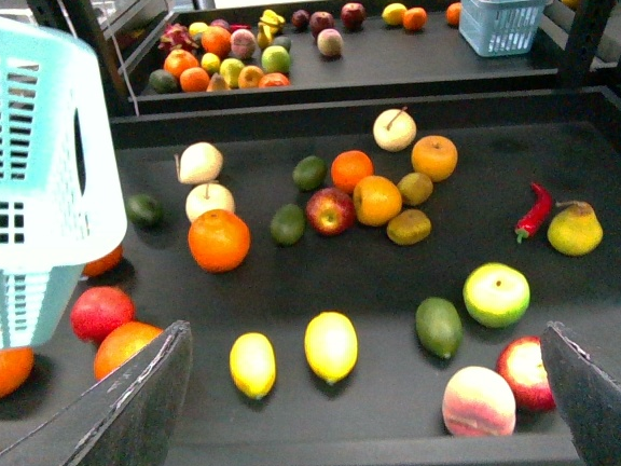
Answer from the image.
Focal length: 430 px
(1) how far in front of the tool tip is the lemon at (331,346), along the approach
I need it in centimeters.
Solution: 32.1
